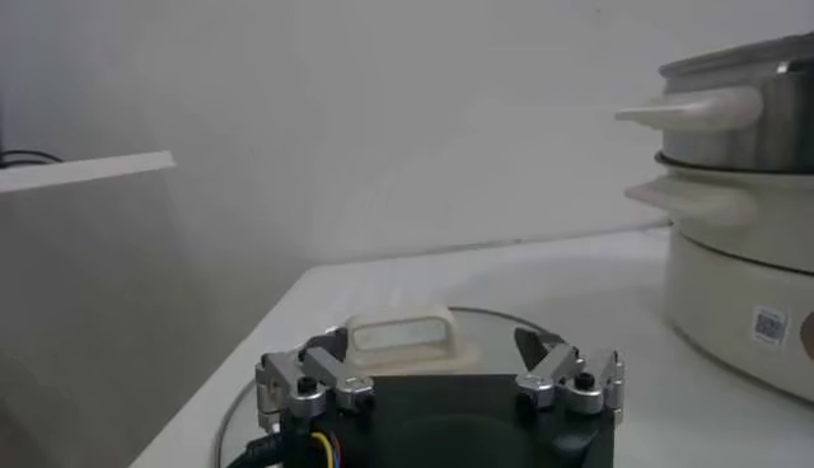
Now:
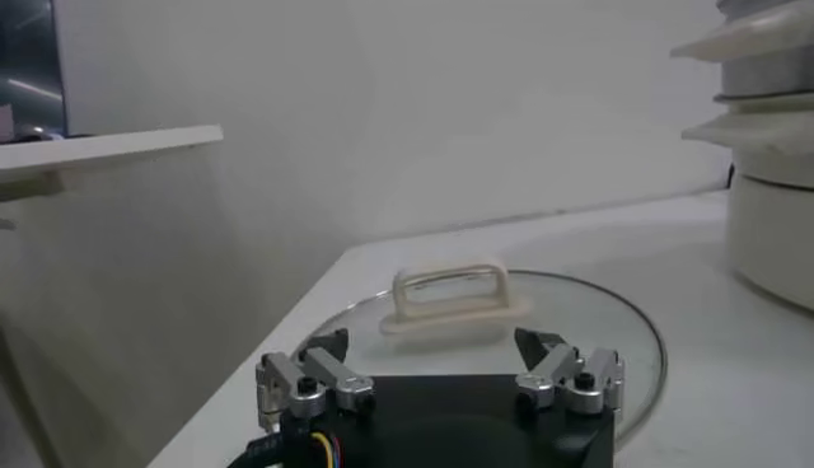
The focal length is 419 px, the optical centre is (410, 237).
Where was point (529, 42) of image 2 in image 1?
[490, 77]
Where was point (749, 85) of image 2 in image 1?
[684, 154]
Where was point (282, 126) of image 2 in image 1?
[240, 145]
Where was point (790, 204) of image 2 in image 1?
[717, 267]
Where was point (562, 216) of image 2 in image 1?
[518, 247]
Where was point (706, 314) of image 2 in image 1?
[643, 366]
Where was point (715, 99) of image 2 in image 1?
[655, 157]
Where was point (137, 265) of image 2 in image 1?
[78, 282]
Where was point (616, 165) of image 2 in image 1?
[569, 199]
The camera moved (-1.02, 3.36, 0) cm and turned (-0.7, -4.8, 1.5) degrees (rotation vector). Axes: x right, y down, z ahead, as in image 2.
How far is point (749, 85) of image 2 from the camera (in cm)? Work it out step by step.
In image 1: (684, 154)
Lens distortion: small
With the camera's turn undone = (684, 154) rotated by (0.7, 4.8, -1.5) degrees = (735, 135)
Parallax in y = 135 - 85 = 50 px
Pixels from centre = 135 - 237 = -102 px
Depth = (focal length * move down - pixels from centre * move ahead) / parallax = (419 * 3.36 - (-102) * 0) / 50 = (1407.84 - 0) / 50 = 1407.84 / 50 = 28.2 cm
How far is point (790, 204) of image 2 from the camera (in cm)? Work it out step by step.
In image 1: (717, 267)
Lens distortion: small
With the camera's turn undone = (717, 267) rotated by (0.7, 4.8, -1.5) degrees = (775, 255)
Parallax in y = 255 - 204 = 51 px
Pixels from centre = 255 - 237 = 18 px
Depth = (focal length * move down - pixels from centre * move ahead) / parallax = (419 * 3.36 - 18 * 0) / 51 = (1407.84 - 0) / 51 = 1407.84 / 51 = 27.6 cm
